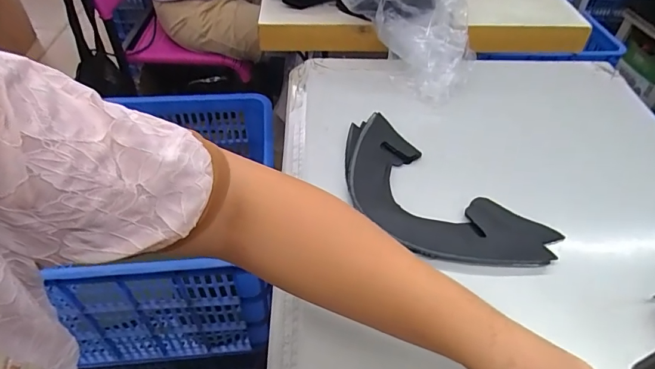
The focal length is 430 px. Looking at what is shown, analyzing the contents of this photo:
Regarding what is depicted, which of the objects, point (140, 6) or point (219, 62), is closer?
point (219, 62)

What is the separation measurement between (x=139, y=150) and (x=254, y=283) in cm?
42.5

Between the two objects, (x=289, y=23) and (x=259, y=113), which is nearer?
(x=289, y=23)

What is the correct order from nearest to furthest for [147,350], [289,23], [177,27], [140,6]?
[289,23], [147,350], [177,27], [140,6]

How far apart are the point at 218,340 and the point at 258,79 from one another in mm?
685

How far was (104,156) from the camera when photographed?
0.23m

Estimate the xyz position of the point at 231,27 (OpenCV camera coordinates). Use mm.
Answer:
(-245, -398, 1083)

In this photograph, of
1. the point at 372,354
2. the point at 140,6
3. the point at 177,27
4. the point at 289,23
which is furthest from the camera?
the point at 140,6

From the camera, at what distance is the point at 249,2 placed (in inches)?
44.17

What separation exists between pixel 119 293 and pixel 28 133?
48.6 cm

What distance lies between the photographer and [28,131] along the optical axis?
0.685ft

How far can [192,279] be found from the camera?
0.62m

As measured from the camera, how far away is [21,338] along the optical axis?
0.24 meters

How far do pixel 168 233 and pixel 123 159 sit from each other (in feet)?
0.17

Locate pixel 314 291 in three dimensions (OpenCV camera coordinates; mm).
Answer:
(-10, 77, 308)

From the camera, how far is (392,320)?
0.963 feet

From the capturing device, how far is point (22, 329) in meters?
0.24

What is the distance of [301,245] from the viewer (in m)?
0.29

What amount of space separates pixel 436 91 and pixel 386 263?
0.37m

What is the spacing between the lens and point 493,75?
2.084 feet

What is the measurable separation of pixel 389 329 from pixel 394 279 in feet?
0.14

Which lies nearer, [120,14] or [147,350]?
[147,350]

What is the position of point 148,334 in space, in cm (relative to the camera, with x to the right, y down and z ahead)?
(-30.3, 25.3, 72.0)
